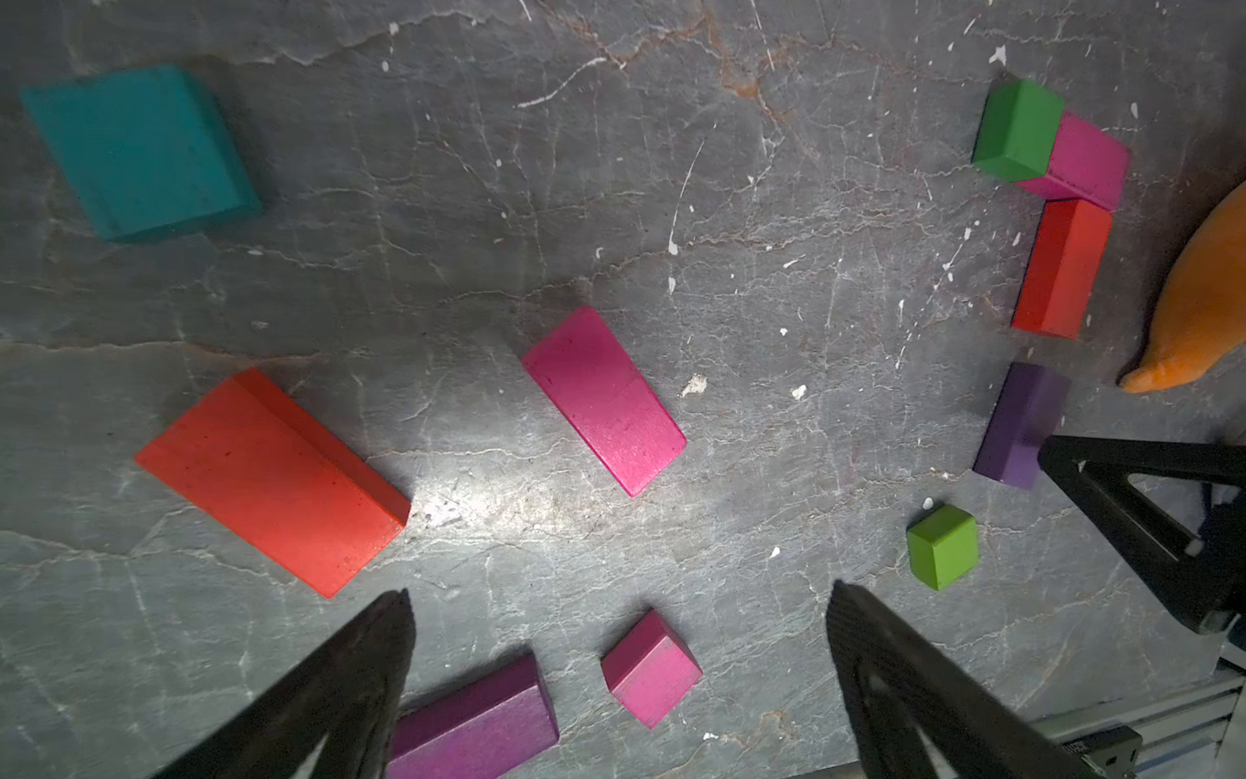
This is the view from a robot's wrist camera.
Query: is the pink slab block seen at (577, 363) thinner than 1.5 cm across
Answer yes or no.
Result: No
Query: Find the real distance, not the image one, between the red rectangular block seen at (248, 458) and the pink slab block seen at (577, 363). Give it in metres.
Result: 0.092
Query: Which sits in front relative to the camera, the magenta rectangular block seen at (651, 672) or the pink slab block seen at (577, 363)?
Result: pink slab block
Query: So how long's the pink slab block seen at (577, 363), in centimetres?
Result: 6.0
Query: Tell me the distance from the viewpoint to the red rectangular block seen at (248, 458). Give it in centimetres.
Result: 11.7
